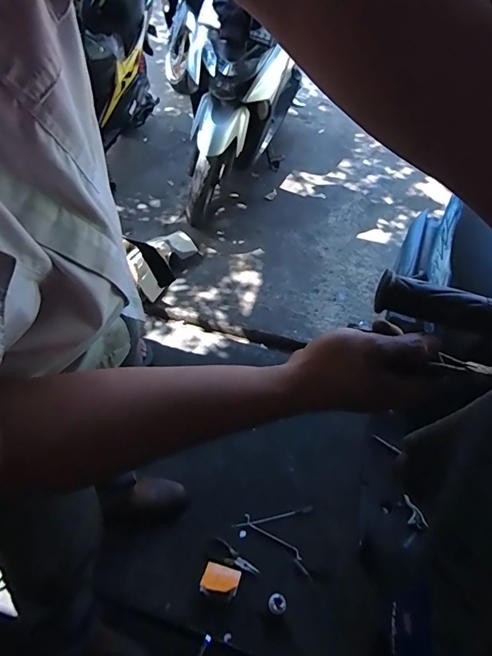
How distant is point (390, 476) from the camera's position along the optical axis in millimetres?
1013

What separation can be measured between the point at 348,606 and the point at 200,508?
1.541ft

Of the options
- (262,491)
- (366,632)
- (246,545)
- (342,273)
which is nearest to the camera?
(366,632)

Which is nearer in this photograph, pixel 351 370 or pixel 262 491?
pixel 351 370

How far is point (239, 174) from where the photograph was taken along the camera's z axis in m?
2.46

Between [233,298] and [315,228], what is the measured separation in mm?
683

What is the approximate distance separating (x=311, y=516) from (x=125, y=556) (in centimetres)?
53.0

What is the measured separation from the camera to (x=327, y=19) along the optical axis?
0.667ft

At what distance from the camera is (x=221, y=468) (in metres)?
1.34

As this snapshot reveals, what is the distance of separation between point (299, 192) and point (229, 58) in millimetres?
928

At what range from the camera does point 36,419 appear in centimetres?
29.8

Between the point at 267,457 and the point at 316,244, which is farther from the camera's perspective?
the point at 316,244

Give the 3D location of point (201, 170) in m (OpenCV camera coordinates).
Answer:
(-0.196, -0.696, 1.806)

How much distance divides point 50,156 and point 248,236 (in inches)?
76.01

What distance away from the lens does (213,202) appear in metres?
2.30

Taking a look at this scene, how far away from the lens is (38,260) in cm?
27.1

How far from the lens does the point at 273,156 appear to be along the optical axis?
8.406 ft

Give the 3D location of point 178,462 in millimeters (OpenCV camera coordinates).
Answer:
(-223, 449, 1362)

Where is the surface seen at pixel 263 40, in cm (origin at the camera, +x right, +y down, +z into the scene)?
(6.8, -111.8, 159.0)

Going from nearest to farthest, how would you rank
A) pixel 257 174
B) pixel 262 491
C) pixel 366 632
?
pixel 366 632 < pixel 262 491 < pixel 257 174

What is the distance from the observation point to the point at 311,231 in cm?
218.3

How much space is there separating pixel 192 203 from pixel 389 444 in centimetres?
130.7
